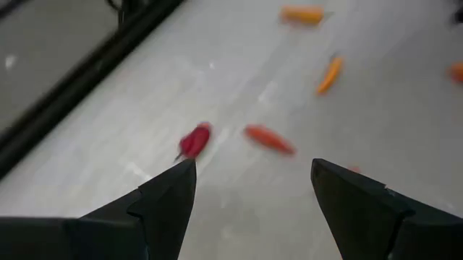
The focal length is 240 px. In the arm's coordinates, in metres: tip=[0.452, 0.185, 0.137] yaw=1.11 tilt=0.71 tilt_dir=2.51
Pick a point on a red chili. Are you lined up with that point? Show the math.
Red chili: at (194, 140)
Spot straight below the gripper: (224, 196)
Error right in the image ≈ -0.032 m
Error up in the image ≈ 0.052 m
Image right, in the arm's axes = (cos(yaw), sin(yaw)) = (cos(1.11), sin(1.11)) = (0.445, 0.896)
Image up, in the arm's axes = (-sin(yaw), cos(yaw)) = (-0.896, 0.445)
Move = error right * image right + error up * image up = -0.032 * (0.445, 0.896) + 0.052 * (-0.896, 0.445) = (-0.061, -0.006) m
Goal = tip + move = (0.452, 0.185) + (-0.061, -0.006) = (0.391, 0.179) m
Length of the move = sqrt((-0.061)^2 + (-0.006)^2) = 0.061 m
Lined up (within 0.02 m)? 0.061 >= 0.02, so no
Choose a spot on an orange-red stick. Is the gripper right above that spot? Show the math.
Orange-red stick: at (269, 140)
Spot straight below the gripper: (224, 196)
Error right in the image ≈ 0.045 m
Error up in the image ≈ 0.057 m
Image right, in the arm's axes = (cos(yaw), sin(yaw)) = (cos(1.11), sin(1.11)) = (0.445, 0.896)
Image up, in the arm's axes = (-sin(yaw), cos(yaw)) = (-0.896, 0.445)
Move = error right * image right + error up * image up = 0.045 * (0.445, 0.896) + 0.057 * (-0.896, 0.445) = (-0.031, 0.066) m
Goal = tip + move = (0.452, 0.185) + (-0.031, 0.066) = (0.421, 0.251) m
Length of the move = sqrt((-0.031)^2 + 0.066^2) = 0.073 m
Lined up (within 0.02 m)? 0.073 >= 0.02, so no
